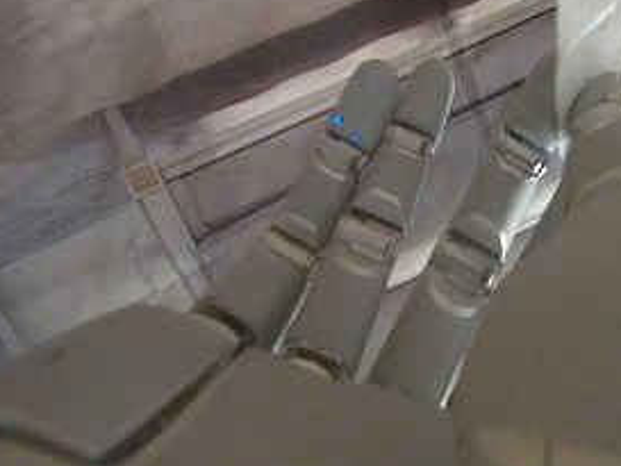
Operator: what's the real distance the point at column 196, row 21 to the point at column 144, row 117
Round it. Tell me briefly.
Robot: Close to 0.09 m.
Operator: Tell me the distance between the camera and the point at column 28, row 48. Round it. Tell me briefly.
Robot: Close to 0.48 m.
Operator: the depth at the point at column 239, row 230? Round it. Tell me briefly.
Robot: Roughly 0.50 m.
